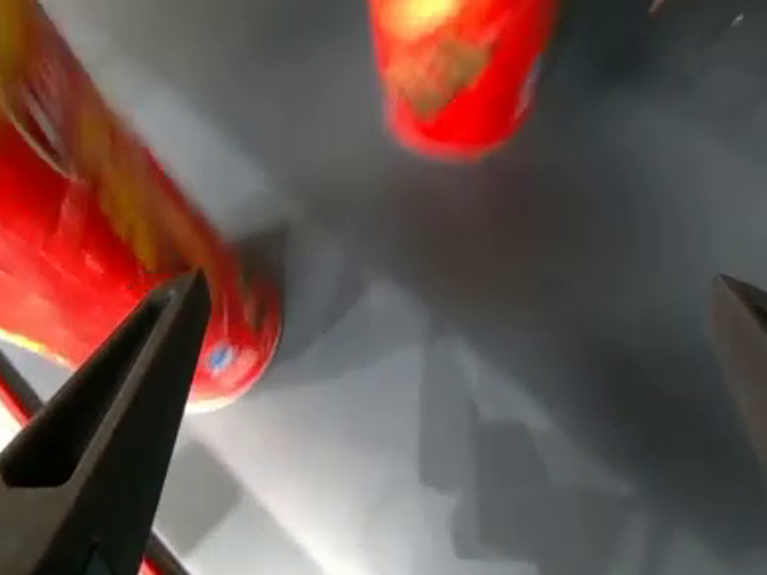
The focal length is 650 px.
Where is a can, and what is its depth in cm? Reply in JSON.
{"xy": [464, 8], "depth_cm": 22.2}
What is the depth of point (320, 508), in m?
0.26
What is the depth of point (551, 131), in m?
0.32
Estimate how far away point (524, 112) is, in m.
0.30
